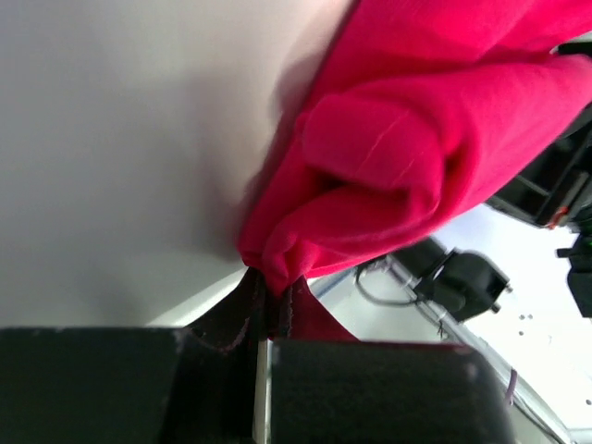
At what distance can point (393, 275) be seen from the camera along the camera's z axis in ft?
2.853

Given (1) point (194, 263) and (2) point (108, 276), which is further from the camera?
(1) point (194, 263)

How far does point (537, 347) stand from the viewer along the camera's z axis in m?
0.436

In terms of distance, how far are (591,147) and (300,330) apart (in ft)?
1.027

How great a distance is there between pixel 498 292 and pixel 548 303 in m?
0.342

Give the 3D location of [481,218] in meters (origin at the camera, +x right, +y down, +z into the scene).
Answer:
(0.386, -0.012, 0.744)

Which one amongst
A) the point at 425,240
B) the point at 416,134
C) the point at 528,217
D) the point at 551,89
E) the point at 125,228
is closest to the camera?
the point at 125,228

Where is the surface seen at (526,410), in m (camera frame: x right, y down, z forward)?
(0.472, 0.378, 0.727)

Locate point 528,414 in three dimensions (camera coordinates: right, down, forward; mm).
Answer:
(475, 387, 727)

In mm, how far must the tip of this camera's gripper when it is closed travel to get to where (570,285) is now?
356

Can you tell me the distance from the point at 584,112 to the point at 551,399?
36.7 centimetres

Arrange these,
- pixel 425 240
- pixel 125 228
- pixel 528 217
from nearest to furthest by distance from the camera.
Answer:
pixel 125 228, pixel 528 217, pixel 425 240

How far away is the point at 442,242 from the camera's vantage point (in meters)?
0.815

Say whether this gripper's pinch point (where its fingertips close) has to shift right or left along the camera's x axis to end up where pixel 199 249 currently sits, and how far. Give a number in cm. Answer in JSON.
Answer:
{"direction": "left", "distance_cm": 2.3}

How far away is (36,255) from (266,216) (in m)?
0.071

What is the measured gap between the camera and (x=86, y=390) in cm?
3.0

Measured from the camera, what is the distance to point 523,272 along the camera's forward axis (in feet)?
2.356

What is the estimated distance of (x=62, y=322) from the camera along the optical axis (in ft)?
0.282

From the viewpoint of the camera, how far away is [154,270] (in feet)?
0.328

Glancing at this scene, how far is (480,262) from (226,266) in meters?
0.439

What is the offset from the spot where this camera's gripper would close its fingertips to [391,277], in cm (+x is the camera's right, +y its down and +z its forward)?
(24.1, 11.2, 72.6)

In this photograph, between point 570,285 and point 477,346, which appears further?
point 477,346

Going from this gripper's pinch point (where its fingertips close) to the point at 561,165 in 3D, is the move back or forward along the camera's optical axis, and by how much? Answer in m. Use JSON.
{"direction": "forward", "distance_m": 0.128}

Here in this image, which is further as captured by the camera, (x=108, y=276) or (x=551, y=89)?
(x=551, y=89)

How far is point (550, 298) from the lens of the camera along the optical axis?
0.694 meters

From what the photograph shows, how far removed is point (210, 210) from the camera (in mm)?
101

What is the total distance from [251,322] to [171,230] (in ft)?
0.103
